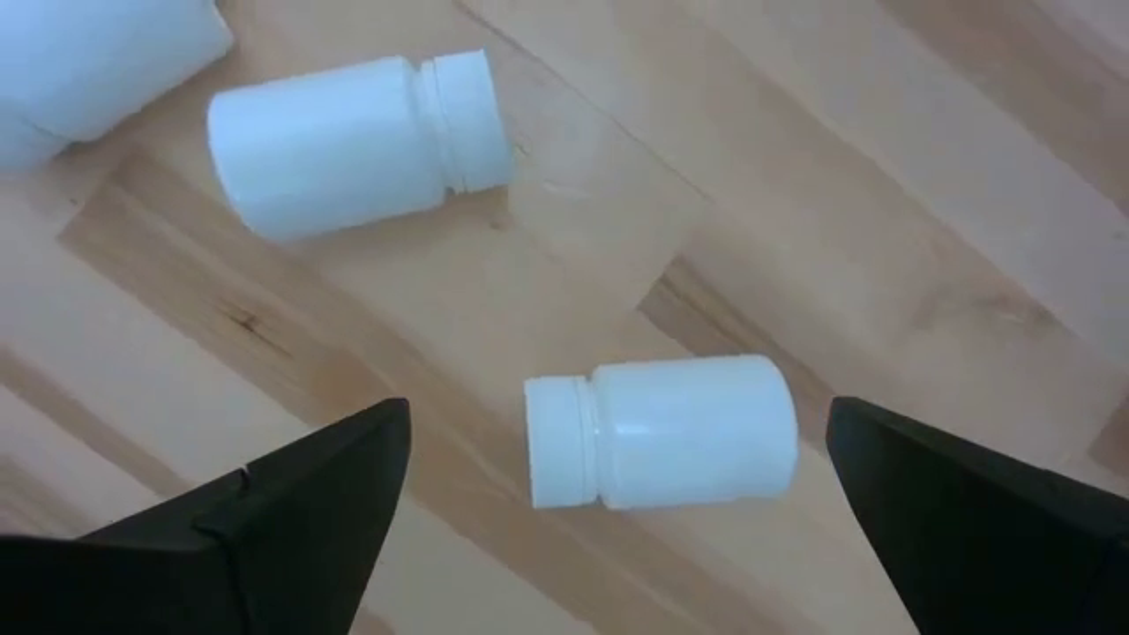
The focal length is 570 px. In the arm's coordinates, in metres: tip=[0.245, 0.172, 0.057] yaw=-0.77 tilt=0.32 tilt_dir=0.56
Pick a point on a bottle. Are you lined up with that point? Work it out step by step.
Bottle: pixel (664, 433)
Spot straight below the gripper: (594, 382)
Gap right in the image ~ 0.017 m
Gap up in the image ~ -0.012 m
Image right, in the arm's axes = (cos(yaw), sin(yaw)) = (cos(-0.77), sin(-0.77)) = (0.718, -0.696)
Image up, in the arm's axes = (-sin(yaw), cos(yaw)) = (0.696, 0.718)
Move = gap right * image right + gap up * image up = 0.017 * (0.718, -0.696) + (-0.012) * (0.696, 0.718) = (0.004, -0.020) m
New position = tip + move = (0.245, 0.172) + (0.004, -0.020) = (0.249, 0.152) m
Distance to move = sqrt(0.004**2 + (-0.020)**2) = 0.02040 m
Lined up (within 0.02 m)? 0.02040 >= 0.02, so no
